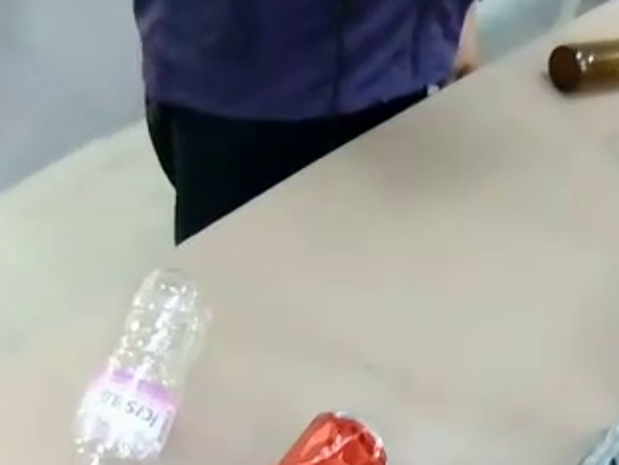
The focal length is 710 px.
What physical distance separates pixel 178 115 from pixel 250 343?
30.7 cm

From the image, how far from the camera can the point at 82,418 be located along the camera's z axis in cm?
38.5

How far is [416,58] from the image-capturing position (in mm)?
726

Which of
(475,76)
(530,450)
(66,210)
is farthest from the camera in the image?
(66,210)

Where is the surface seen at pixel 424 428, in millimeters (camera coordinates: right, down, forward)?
(75, 127, 448)

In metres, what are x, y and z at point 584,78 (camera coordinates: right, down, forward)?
(0.291, -0.175, 0.724)

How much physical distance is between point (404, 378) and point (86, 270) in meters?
1.366

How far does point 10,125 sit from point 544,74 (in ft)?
5.894

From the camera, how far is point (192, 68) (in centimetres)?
64.7

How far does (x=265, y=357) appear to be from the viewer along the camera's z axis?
0.476 m

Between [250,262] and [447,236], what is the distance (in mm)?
162

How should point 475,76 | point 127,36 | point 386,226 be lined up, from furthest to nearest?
point 127,36
point 475,76
point 386,226

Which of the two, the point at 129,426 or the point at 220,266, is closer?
the point at 129,426

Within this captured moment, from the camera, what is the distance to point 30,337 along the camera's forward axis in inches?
60.73

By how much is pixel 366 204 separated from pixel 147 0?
27.8 centimetres

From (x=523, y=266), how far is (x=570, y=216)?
0.284ft

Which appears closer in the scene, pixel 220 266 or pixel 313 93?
pixel 220 266

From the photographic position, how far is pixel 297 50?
0.638 m

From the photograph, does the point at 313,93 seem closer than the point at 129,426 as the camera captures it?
No

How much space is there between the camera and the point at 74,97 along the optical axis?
7.279 ft

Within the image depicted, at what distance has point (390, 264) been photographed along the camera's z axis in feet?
1.787

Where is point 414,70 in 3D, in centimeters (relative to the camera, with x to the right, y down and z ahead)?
(10.6, -17.1, 72.9)

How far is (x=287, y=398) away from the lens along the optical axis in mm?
454
